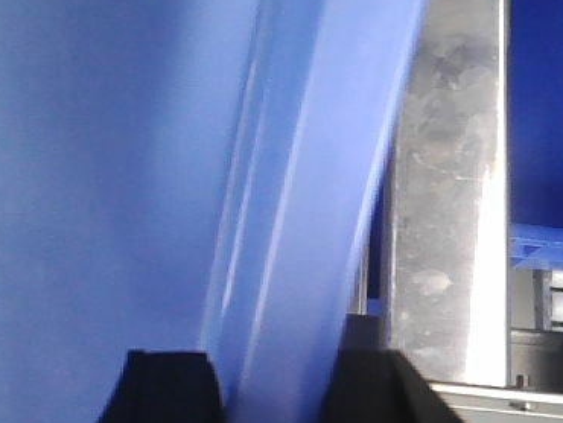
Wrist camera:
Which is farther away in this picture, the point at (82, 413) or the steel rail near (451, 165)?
The steel rail near (451, 165) is the more distant one.
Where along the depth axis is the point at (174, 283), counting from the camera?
174 mm.
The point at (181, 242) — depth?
Around 173 mm.
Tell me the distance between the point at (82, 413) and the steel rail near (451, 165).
The distance is about 135 mm.
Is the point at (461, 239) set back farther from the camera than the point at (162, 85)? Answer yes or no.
Yes.
